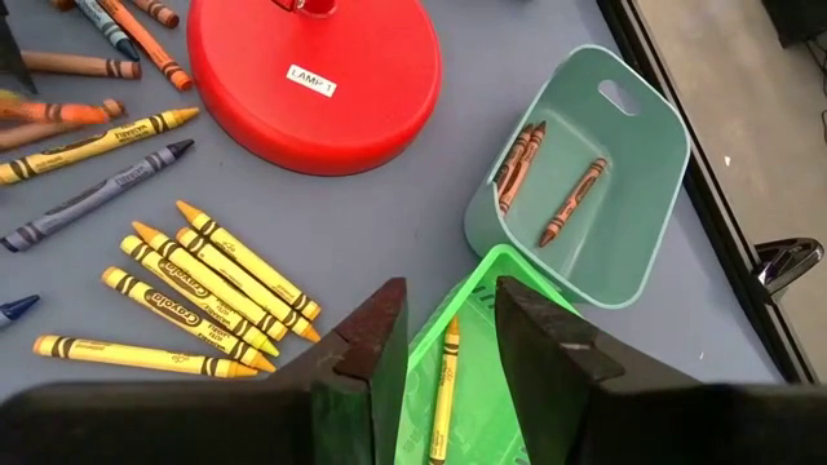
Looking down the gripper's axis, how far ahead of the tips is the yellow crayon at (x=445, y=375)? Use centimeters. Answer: 9.7 cm.
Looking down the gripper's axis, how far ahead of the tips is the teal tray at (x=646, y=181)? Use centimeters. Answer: 18.7 cm.
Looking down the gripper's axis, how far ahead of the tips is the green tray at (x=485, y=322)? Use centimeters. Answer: 12.8 cm.
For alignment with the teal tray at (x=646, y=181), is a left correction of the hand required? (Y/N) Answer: N.
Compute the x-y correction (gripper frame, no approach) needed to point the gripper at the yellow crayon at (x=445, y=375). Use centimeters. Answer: Right by 0.6 cm and down by 10.2 cm.
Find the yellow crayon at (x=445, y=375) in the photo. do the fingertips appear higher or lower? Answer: Higher.
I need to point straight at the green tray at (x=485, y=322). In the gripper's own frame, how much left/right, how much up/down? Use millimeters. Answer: Right by 32 mm and down by 87 mm.
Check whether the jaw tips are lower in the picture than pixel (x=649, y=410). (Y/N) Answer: N.
